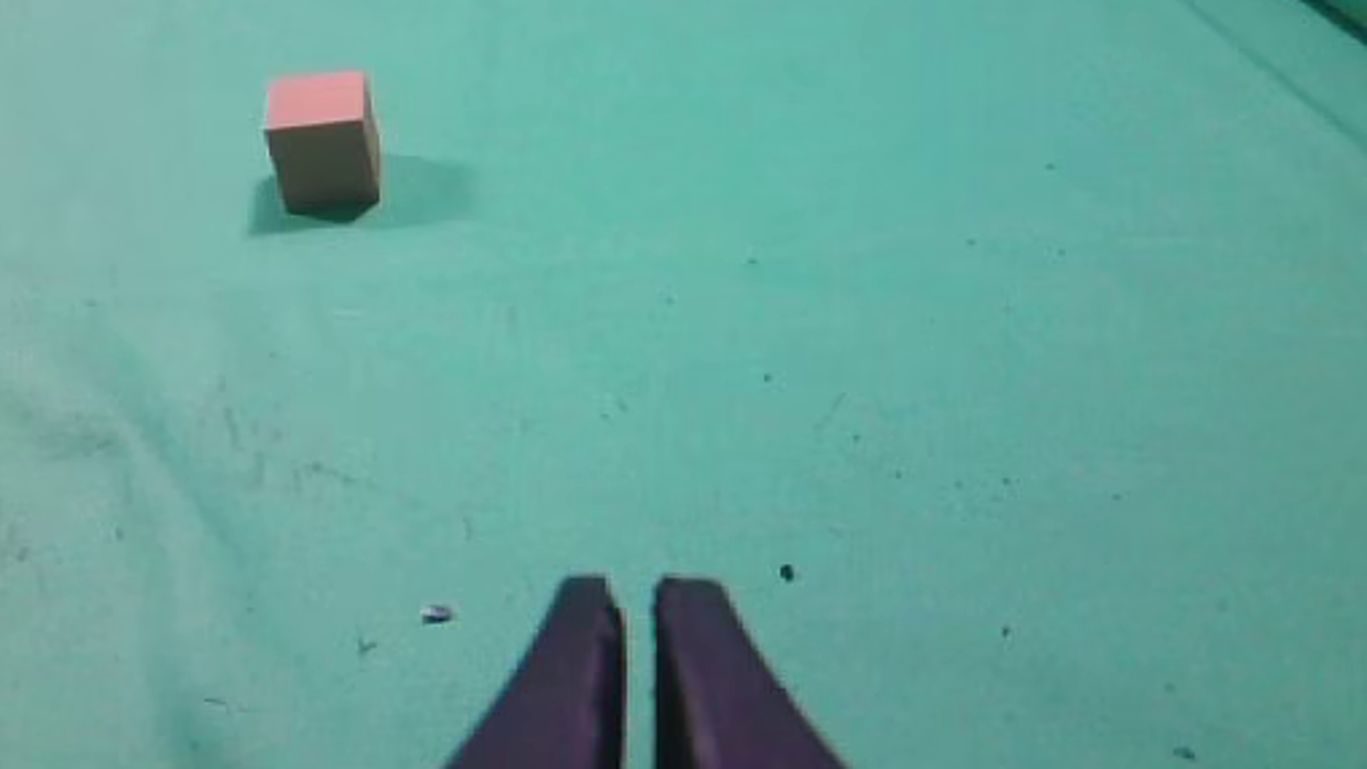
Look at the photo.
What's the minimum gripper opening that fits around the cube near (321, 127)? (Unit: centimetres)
Somewhere near 3.3 cm.
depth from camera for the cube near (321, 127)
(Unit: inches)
Looks like 15.8 in.
